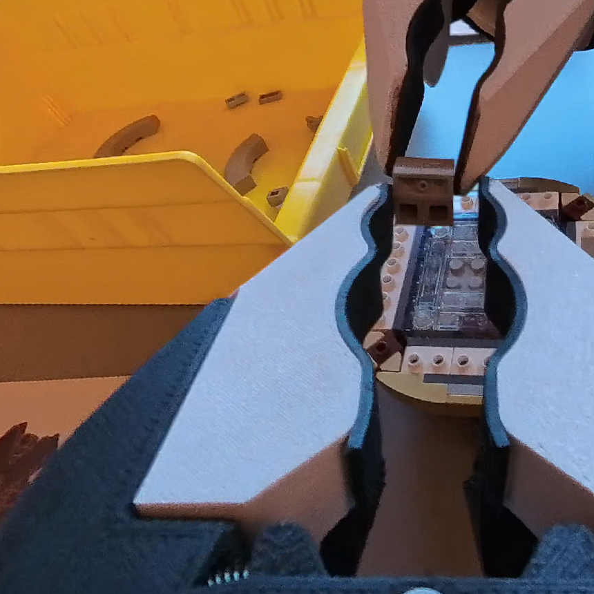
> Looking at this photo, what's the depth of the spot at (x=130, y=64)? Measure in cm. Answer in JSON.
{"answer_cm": 43.1}
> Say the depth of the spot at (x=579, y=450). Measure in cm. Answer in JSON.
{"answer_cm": 6.5}
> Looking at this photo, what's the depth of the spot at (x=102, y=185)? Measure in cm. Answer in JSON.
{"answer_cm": 22.0}
